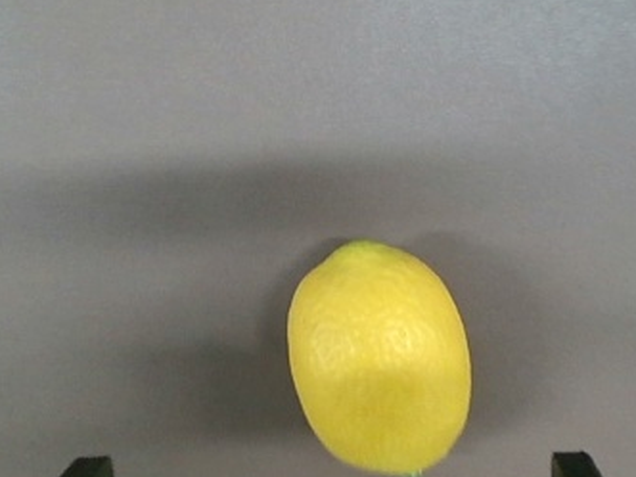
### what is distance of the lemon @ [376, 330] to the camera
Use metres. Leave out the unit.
0.247

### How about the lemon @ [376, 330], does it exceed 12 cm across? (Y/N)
N

